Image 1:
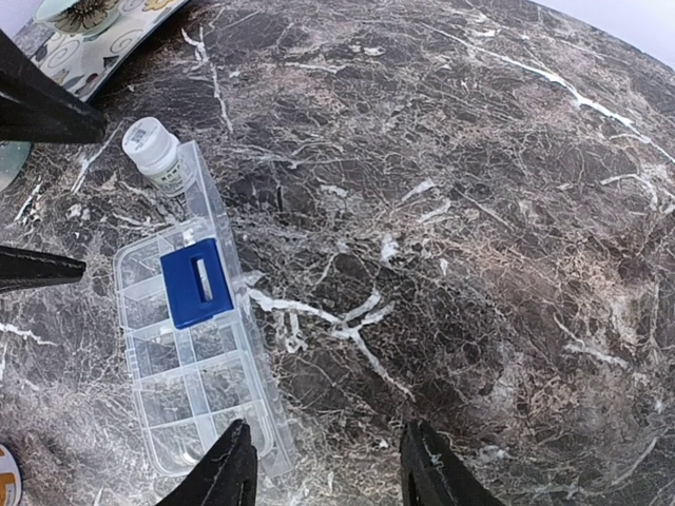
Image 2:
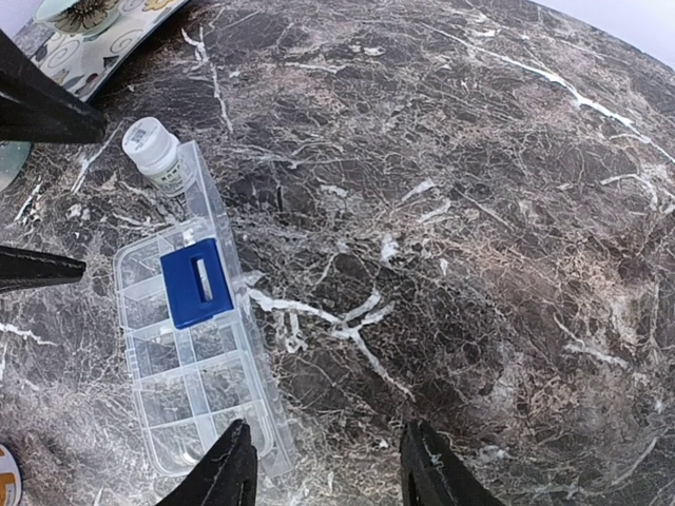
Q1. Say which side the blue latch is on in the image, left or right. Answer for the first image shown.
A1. left

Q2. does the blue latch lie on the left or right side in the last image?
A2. left

